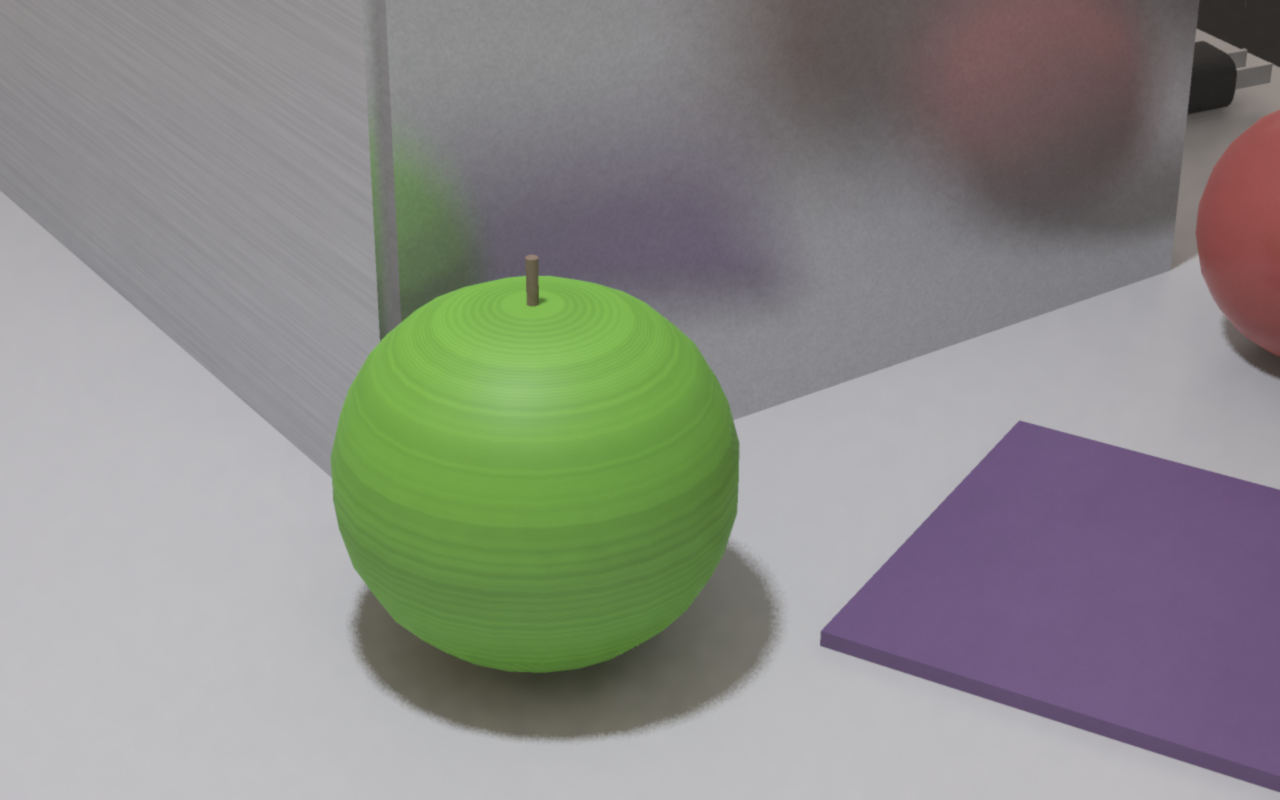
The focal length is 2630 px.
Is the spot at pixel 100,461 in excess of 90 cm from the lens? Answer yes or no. No
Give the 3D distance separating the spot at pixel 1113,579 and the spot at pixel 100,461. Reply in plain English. Between the spot at pixel 1113,579 and the spot at pixel 100,461, the distance is 23.6 cm.
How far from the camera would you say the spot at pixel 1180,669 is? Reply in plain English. In this image, the depth of the spot at pixel 1180,669 is roughly 53.9 cm.
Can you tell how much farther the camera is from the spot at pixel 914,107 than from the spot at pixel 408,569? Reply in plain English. The additional distance from the camera to the spot at pixel 914,107, beyond the spot at pixel 408,569, is 12.0 cm.
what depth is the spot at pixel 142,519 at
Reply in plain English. Relative to the camera, the spot at pixel 142,519 sits at a depth of 59.8 cm.
